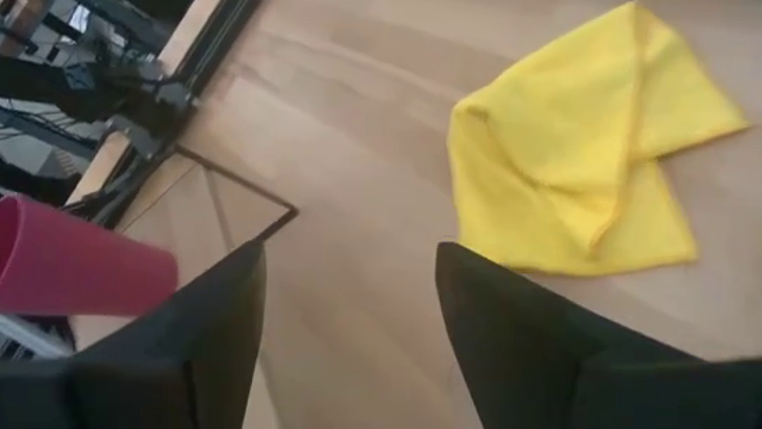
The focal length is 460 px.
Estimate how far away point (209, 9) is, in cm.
74.3
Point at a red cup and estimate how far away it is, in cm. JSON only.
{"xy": [53, 265], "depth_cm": 29.0}
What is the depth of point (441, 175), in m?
0.438
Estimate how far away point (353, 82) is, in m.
0.548
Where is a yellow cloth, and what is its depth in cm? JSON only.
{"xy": [607, 101], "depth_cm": 35.6}
